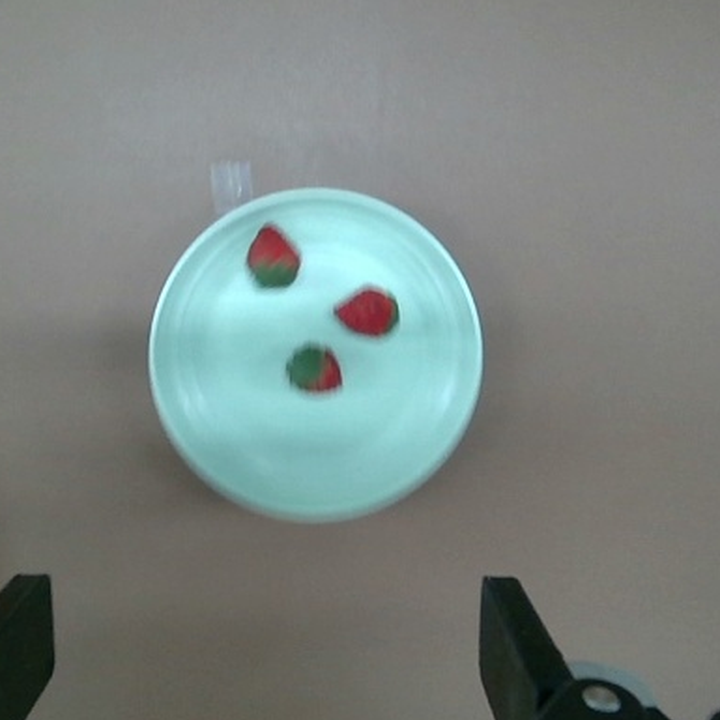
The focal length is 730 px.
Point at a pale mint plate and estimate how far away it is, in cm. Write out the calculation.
Position in the image: (285, 451)
Opposite edges: (150, 355), (481, 355)
Span in pixels = 481 - 150 = 331 px
True span ~ 19.8 cm
Depth = focal length * true span / span in pixels = 730 * 19.8 / 331 = 43.7 cm
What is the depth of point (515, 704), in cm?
12.2
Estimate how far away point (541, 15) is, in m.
0.436
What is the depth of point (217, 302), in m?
0.439
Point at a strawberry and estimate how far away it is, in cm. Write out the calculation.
Position in the image: (273, 262)
Opposite edges: (253, 242), (292, 281)
Span in pixels = sqrt((292 - 253)**2 + (281 - 242)**2) = 55 px
True span ~ 3.4 cm
Depth = focal length * true span / span in pixels = 730 * 3.4 / 55 = 45.1 cm
